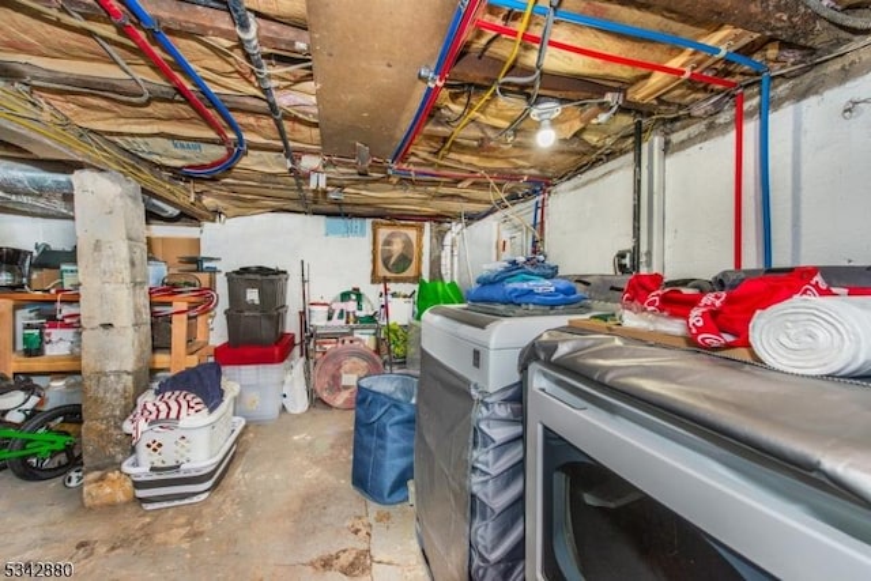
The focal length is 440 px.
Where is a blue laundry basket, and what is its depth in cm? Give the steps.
Pixel: (384, 437)
Edge pixels: (380, 504), (388, 373)
Apparent size = √((388 - 380)² + (504 - 373)²) = 131 px
Physical size ≈ 57.8 cm
Distance from the camera = focal length × physical size / apparent size = 440 × 57.8 / 131 = 194.1 cm
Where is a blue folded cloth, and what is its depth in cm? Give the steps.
Pixel: (527, 293)
Edge pixels: (466, 293), (585, 295)
Apparent size = √((585 - 466)² + (295 - 293)²) = 119 px
Physical size ≈ 37.7 cm
Distance from the camera = focal length × physical size / apparent size = 440 × 37.7 / 119 = 139.4 cm
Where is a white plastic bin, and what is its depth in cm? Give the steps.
Pixel: (188, 436)
Edge pixels: (136, 463), (238, 392)
Apparent size = √((238 - 136)² + (463 - 392)²) = 124 px
Physical size ≈ 54.2 cm
Distance from the camera = focal length × physical size / apparent size = 440 × 54.2 / 124 = 192.3 cm
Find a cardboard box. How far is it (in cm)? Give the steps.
Pixel: (662, 339)
Edge pixels: (569, 320), (761, 359)
Apparent size = √((761 - 569)² + (359 - 320)²) = 196 px
Physical size ≈ 40.0 cm
Distance from the camera = focal length × physical size / apparent size = 440 × 40.0 / 196 = 89.8 cm
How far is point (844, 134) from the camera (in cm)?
111.5
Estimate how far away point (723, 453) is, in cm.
60.2
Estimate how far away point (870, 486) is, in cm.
48.4
